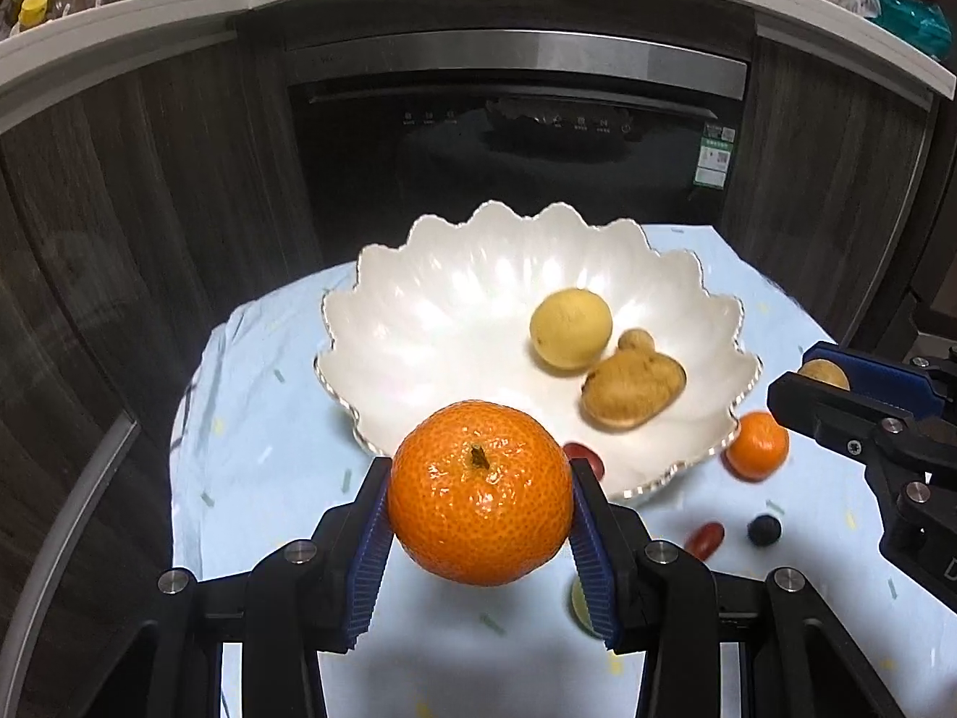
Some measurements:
> Camera-frame coordinates of the mandarin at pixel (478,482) (x right, y up, z backward), in centimetres?
(0.0, -2.7, -9.0)
> Taking the camera as the origin, where is the lemon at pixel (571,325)? Express it as x, y, z in centimetres along x right, y up, z backward.
(6.0, 1.9, -28.6)
